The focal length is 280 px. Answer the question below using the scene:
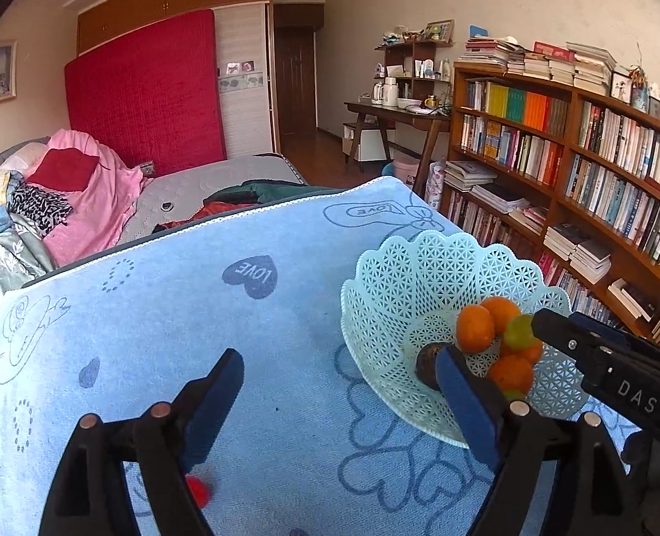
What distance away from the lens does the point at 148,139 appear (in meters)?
2.228

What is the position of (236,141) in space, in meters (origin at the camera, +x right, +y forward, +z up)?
(-1.058, 2.861, 1.427)

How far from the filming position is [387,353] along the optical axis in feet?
0.692

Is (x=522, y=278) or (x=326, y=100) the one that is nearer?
(x=522, y=278)

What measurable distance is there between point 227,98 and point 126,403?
128.16 inches

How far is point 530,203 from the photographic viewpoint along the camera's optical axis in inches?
50.38

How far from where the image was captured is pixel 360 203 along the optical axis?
17.42 inches

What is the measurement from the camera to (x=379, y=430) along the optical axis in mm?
176

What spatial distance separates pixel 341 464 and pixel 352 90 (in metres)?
3.956

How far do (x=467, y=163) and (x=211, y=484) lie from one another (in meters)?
1.845

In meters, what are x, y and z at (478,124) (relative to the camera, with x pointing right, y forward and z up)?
(0.863, 1.352, 0.851)

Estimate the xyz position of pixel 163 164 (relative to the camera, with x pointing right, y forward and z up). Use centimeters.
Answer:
(-171.0, 241.4, 106.9)

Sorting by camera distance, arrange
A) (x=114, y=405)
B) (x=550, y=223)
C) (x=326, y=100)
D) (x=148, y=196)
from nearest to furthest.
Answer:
(x=114, y=405) → (x=550, y=223) → (x=148, y=196) → (x=326, y=100)

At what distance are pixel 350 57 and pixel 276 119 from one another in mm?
1369

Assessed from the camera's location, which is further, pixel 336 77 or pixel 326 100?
pixel 326 100

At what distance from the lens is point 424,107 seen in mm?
1630

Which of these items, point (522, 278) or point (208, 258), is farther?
point (208, 258)

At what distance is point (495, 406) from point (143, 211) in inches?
68.01

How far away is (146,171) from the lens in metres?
2.311

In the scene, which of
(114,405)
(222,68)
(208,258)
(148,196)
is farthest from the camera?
(222,68)

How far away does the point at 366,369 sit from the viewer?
0.160 m

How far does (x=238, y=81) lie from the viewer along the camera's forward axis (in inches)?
101.02

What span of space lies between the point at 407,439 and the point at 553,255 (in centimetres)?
132.7
